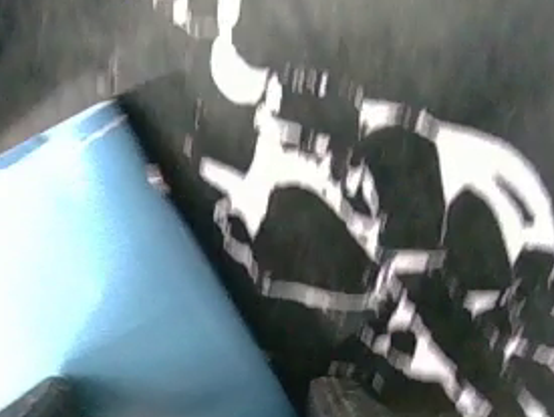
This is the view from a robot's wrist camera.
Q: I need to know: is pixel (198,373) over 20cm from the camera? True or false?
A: False
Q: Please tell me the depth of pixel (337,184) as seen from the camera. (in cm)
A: 13.3cm
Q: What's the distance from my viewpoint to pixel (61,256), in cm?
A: 13.6cm
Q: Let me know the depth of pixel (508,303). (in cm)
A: 13.4cm
